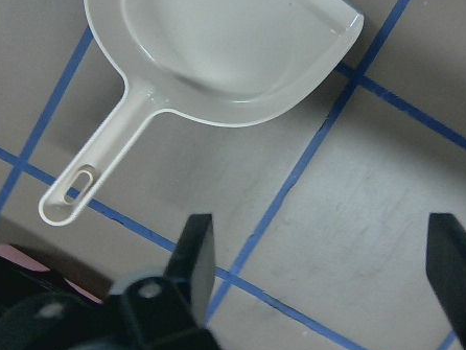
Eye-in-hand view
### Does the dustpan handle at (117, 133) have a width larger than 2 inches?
No.

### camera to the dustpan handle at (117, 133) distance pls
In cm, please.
43.7 centimeters.

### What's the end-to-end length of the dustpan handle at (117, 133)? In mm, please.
147 millimeters.

